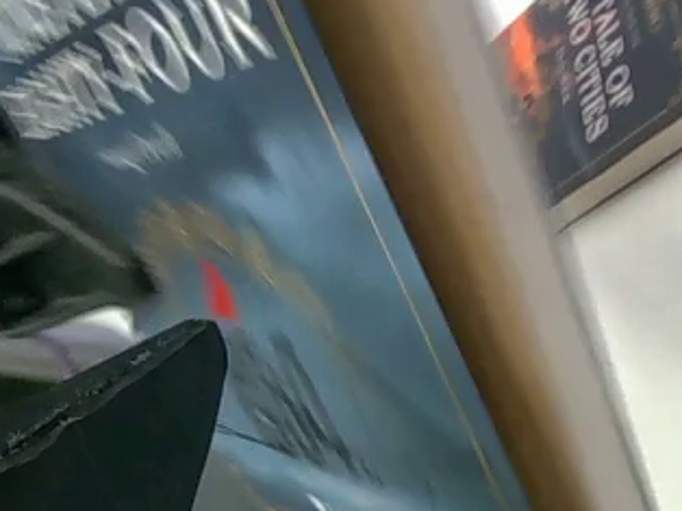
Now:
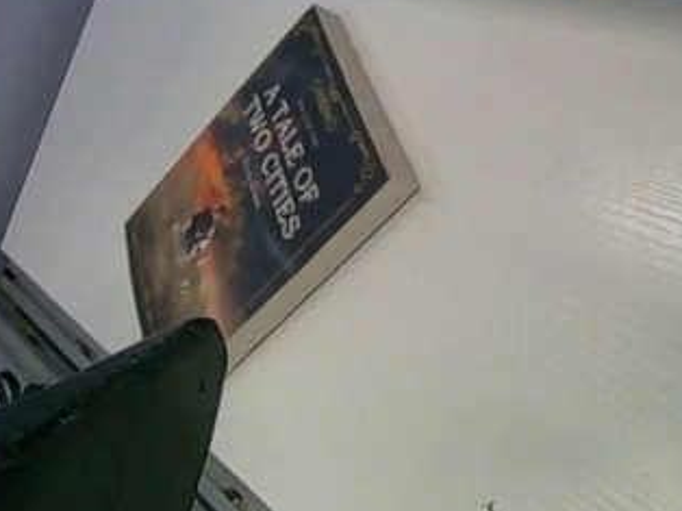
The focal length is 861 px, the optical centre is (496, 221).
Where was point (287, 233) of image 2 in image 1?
[591, 136]
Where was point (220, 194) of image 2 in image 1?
[529, 81]
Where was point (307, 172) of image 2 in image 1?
[622, 73]
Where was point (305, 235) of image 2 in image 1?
[609, 142]
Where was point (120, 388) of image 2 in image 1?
on the gripper
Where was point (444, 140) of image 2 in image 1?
out of view
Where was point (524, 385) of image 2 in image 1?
out of view
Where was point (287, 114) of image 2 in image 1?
[611, 7]
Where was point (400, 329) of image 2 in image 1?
out of view
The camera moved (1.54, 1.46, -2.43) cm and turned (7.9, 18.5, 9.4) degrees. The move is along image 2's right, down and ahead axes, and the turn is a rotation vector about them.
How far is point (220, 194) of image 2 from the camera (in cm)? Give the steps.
Match in image 1: (529, 81)
Lens distortion: small
Corrected for the turn = (529, 81) rotated by (-7.9, -18.5, -9.4) degrees = (232, 218)
Disparity in y = 218 − 194 = 24 px
Pixels from centre = 218 − 221 = -3 px
Depth = (focal length × move down − pixels from centre × move ahead) / disparity = (861 × 1.46 − (-3) × (-2.43)) / 24 = (1257.06 − 7.29) / 24 = 1249.77 / 24 = 52.1 cm
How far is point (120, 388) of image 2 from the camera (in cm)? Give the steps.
Match in image 1: it moves with the camera, so can't triangulate
Depth ≈ 10.9 cm
